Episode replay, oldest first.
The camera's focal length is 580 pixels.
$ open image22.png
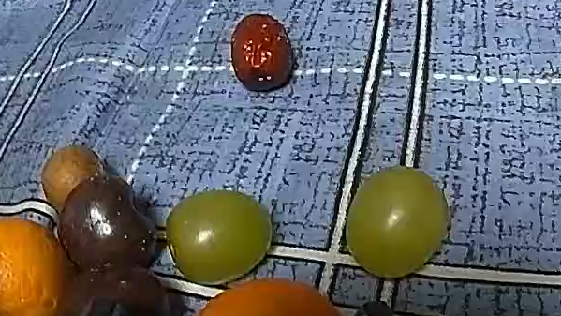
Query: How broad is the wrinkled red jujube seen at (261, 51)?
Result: 20 millimetres
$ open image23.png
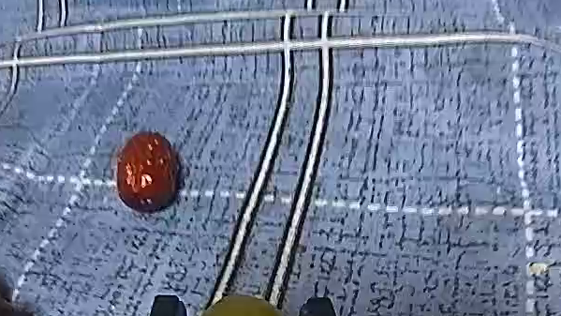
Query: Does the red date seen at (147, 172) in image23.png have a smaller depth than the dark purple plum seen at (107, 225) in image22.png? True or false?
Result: False
